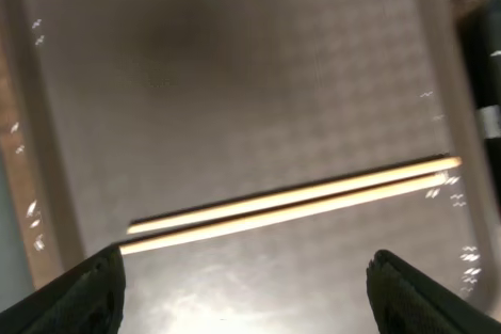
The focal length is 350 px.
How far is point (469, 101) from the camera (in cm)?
25.5
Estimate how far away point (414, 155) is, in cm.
26.0
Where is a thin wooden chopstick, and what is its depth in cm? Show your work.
Position in the image: (291, 196)
Endpoints: (127, 231), (459, 161)
Apparent span = √((459 - 127)² + (231 - 161)²) = 339 px
True span ≈ 24.8 cm
Depth = focal length · true span / apparent span = 350 · 24.8 / 339 = 25.6 cm
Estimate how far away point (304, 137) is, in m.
0.246
